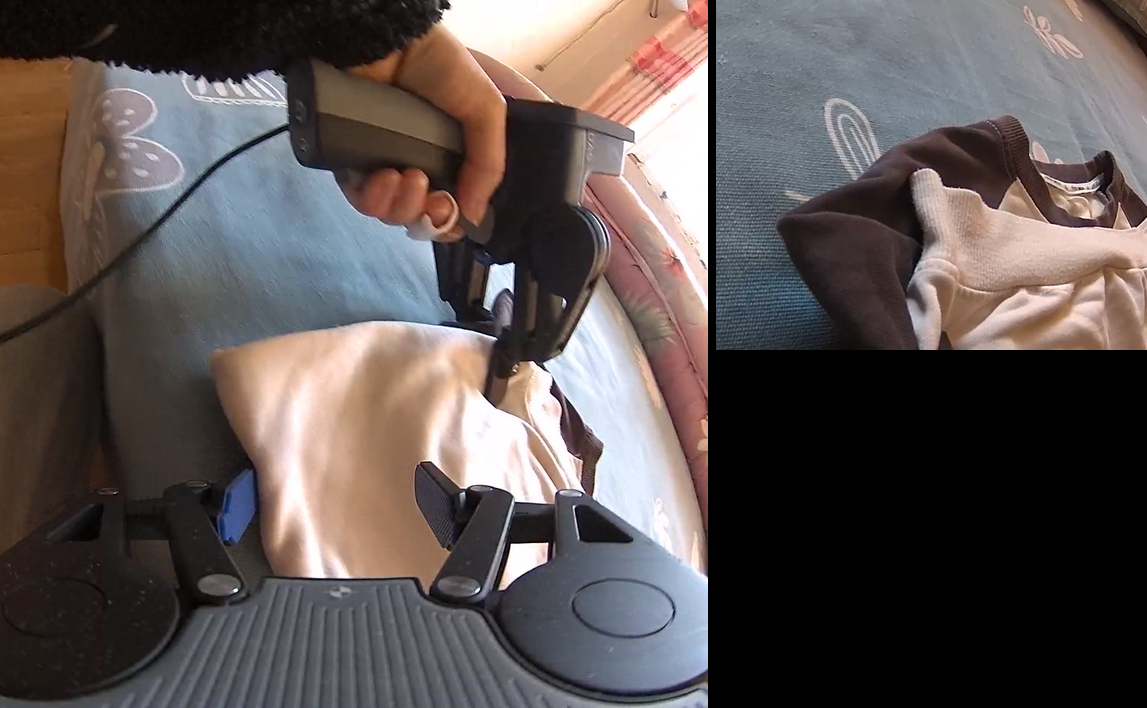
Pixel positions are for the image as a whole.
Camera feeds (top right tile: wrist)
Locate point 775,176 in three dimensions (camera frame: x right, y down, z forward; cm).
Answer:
(-6.1, -0.1, 15.2)

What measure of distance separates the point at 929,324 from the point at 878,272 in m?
0.024

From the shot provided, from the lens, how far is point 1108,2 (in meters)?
0.892

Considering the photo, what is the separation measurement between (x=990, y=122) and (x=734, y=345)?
0.606 feet

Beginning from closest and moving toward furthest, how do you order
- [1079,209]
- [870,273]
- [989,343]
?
[870,273]
[989,343]
[1079,209]

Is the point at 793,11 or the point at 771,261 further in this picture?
the point at 793,11

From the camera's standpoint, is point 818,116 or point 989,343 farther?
point 818,116

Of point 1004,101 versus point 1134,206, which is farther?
point 1134,206

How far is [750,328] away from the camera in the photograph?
0.118 meters

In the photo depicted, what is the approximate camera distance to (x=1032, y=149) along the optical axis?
307 millimetres

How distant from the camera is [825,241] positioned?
110 mm

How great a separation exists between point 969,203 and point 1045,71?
0.898 ft

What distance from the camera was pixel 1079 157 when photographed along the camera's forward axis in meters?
0.358

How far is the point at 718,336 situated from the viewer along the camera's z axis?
4.31 inches

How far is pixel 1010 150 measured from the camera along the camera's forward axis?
24.0 cm

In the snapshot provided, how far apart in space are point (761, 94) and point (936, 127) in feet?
0.344

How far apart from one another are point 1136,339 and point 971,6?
324 millimetres

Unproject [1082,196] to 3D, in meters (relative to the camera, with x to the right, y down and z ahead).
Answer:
(0.120, 0.014, 0.307)

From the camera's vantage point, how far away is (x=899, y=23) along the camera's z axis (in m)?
0.273

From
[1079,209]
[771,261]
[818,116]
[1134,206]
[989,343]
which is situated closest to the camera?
[771,261]

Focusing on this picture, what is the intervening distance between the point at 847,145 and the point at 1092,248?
0.521 feet

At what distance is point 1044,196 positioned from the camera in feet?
0.843

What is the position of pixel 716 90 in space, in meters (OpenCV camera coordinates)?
(-0.090, -0.040, 0.153)
